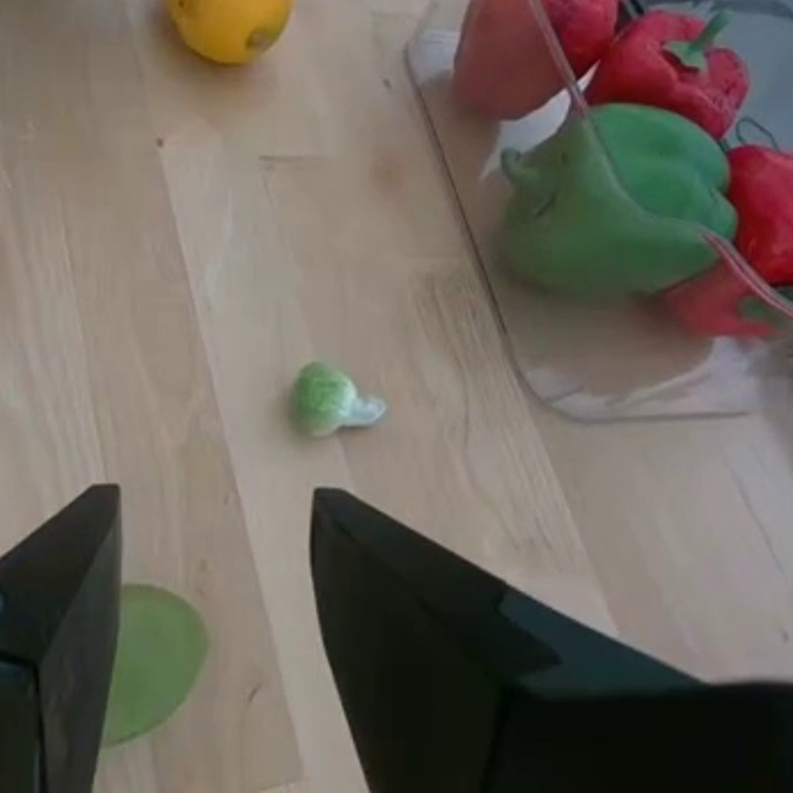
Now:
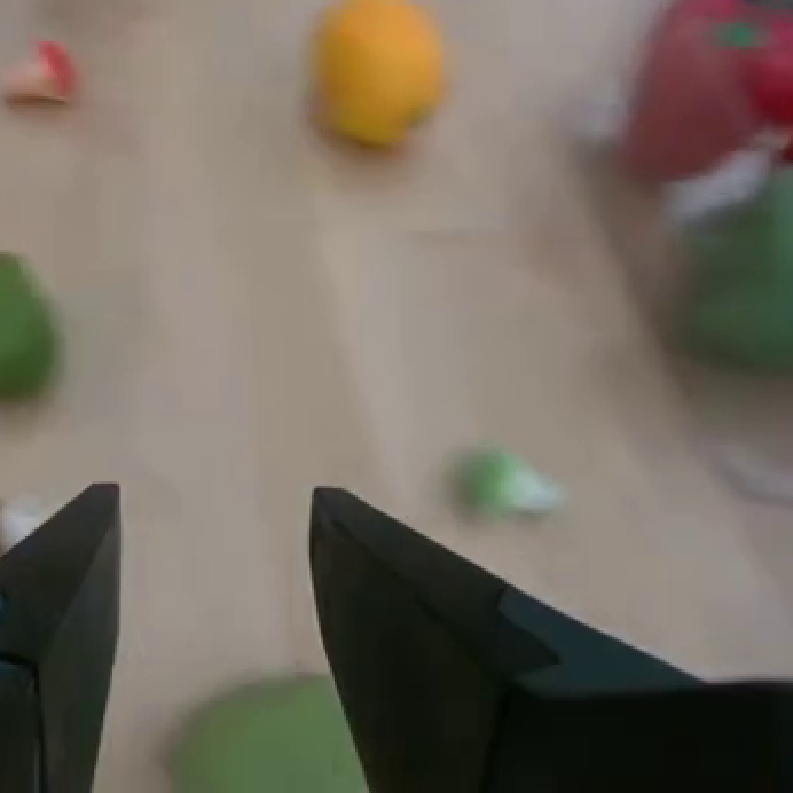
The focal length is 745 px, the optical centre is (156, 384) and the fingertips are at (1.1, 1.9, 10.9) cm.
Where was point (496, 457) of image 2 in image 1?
[328, 374]
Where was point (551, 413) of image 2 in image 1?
[380, 333]
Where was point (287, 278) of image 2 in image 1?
[129, 195]
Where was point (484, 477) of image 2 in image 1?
[317, 394]
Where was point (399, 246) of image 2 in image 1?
[243, 168]
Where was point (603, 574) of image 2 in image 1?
[421, 483]
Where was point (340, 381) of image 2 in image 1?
[180, 299]
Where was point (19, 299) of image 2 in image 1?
out of view
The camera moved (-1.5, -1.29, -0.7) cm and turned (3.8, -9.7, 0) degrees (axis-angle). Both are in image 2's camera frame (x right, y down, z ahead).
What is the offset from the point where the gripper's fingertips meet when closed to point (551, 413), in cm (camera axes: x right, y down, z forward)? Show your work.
Match in image 1: (380, 333)
Lens distortion: small
With the camera's turn undone = (380, 333) rotated by (-3.8, 9.7, 0) degrees = (526, 381)
Parallax in y = 381 - 413 = -32 px
Pixels from centre = 381 - 384 = -3 px
Depth = (focal length · move down - pixels from centre · move ahead) / parallax = (745 · (-1.29) - (-3) · (-0.7)) / (-32) = (-961.05 - 2.1) / (-32) = -963.15 / (-32) = 30.1 cm
Right of the camera = (x - centre x) · depth / focal length = (551 - 156) · 30.1 / 745 = 16.0 cm
Down from the camera = (y - centre y) · depth / focal length = (413 - 384) · 30.1 / 745 = 1.2 cm
From the fingertips = (right, down, depth) - fingertips = (16.0, 1.2, 30.1) - (1.1, 1.9, 10.9) = (14.9, -0.7, 19.2) cm
Is that point where the fingertips would close? no
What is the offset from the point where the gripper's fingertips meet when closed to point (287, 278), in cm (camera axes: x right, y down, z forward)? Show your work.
Match in image 1: (129, 195)
Lens distortion: small
With the camera's turn undone = (129, 195) rotated by (-3.8, 9.7, 0) degrees = (255, 246)
Parallax in x = 255 - 287 = -32 px
Pixels from centre = 255 - 156 = 99 px
Depth = (focal length · move right - pixels from centre · move ahead) / parallax = (745 · (-1.5) - 99 · (-0.7)) / (-32) = (-1117.5 - (-69.3)) / (-32) = -1048.2 / (-32) = 32.8 cm
Right of the camera = (x - centre x) · depth / focal length = (287 - 156) · 32.8 / 745 = 5.8 cm
Down from the camera = (y - centre y) · depth / focal length = (278 - 384) · 32.8 / 745 = -4.7 cm
From the fingertips = (right, down, depth) - fingertips = (5.8, -4.7, 32.8) - (1.1, 1.9, 10.9) = (4.7, -6.6, 21.9) cm
Is that point where the fingertips would close? no
